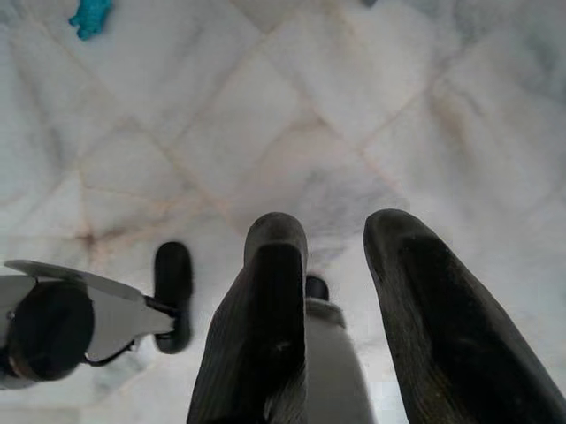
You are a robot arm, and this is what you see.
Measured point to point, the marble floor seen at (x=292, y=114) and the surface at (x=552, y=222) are 50 centimetres apart.
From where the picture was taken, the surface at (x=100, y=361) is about 41 centimetres away.
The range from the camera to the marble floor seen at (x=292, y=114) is 66 centimetres.
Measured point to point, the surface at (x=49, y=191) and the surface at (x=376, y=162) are 63 centimetres apart.
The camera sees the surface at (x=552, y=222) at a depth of 62 centimetres.
